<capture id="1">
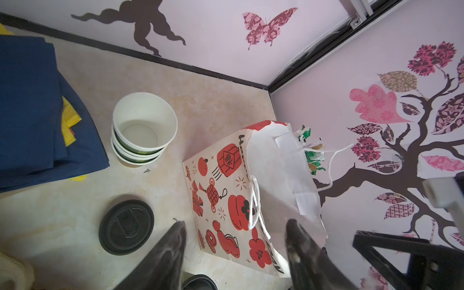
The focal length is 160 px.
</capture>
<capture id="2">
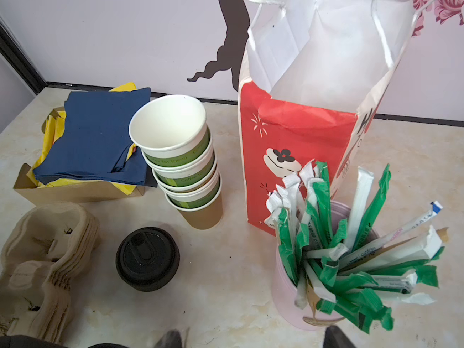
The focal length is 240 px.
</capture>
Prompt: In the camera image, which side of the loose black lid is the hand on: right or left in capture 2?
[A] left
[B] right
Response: B

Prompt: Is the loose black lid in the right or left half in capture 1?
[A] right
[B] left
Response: B

